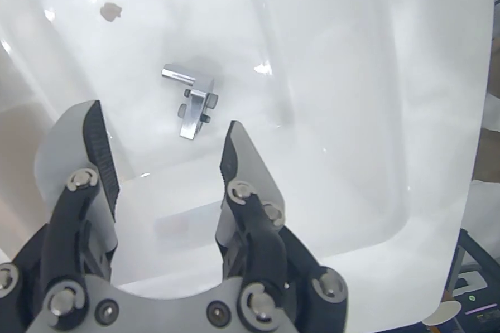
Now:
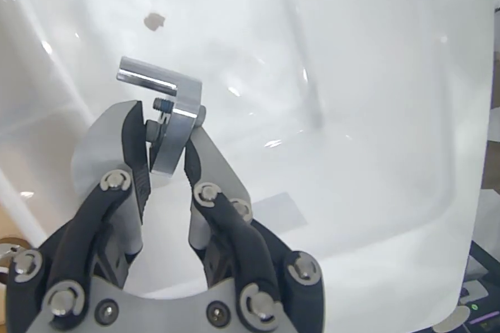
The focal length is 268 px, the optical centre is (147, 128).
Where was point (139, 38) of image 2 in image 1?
[95, 29]
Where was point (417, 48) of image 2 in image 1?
[399, 39]
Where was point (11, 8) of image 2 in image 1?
out of view
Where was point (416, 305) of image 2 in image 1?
[395, 301]
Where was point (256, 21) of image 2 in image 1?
[219, 11]
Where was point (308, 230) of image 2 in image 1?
hidden
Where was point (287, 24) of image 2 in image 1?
[252, 14]
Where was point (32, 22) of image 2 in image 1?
out of view
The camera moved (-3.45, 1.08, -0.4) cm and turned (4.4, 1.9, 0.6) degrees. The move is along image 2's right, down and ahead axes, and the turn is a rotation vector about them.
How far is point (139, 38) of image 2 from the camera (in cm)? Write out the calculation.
In image 1: (95, 29)
Lens distortion: small
Corrected for the turn = (95, 29) rotated by (-4.4, -1.9, -0.6) degrees = (86, 52)
Shift in x = 86 - 139 = -53 px
Pixels from centre = 86 - 147 = -61 px
Depth = (focal length * move right - pixels from centre * move ahead) / shift = (268 * (-3.45) - (-61) * (-0.4)) / (-53) = (-924.6 - 24.4) / (-53) = -949 / (-53) = 17.9 cm
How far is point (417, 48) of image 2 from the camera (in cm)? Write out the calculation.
In image 1: (399, 39)
Lens distortion: too large to triangulate
Depth ≈ 17.8 cm
